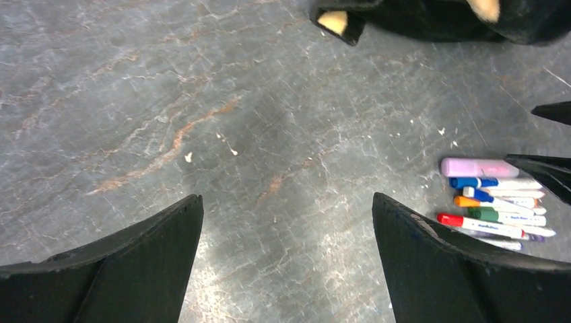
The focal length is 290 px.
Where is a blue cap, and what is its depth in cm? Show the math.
Pixel: (458, 182)
Opposite edges: (449, 183), (479, 183)
Size in the image = 479 - 449 = 30 px
Physical size ~ 3.7 cm
Depth = focal length * physical size / size in the image = 290 * 3.7 / 30 = 35.8 cm
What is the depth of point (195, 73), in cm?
31.2
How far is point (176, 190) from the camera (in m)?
0.299
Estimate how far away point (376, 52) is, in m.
0.364
